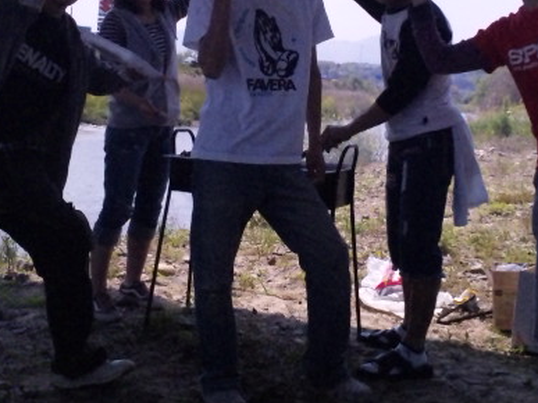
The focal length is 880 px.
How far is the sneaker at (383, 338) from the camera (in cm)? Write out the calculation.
Edges: (357, 339), (403, 335)
Physical size across the view ~ 18.9 cm
Size in the image = sqrt((403 - 357)**2 + (339 - 335)**2) = 46 px
Depth = focal length * physical size / size in the image = 880 * 18.9 / 46 = 361.6 cm
